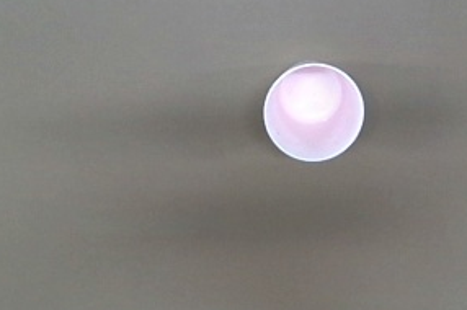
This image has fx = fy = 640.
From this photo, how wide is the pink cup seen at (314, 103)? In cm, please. approximately 8.6 centimeters
